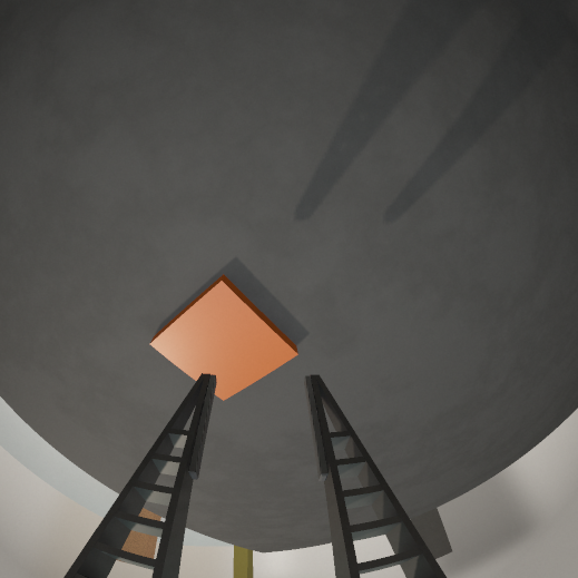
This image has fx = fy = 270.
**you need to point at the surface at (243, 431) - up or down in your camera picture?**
down

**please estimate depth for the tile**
roughly 12.9 centimetres

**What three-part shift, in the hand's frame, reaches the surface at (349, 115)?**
3.6 centimetres to the right / 9.6 centimetres up / 4.1 centimetres forward

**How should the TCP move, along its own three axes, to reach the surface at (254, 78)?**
0.3 centimetres to the left / 11.0 centimetres up / 3.9 centimetres forward

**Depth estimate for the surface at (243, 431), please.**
roughly 17.3 centimetres

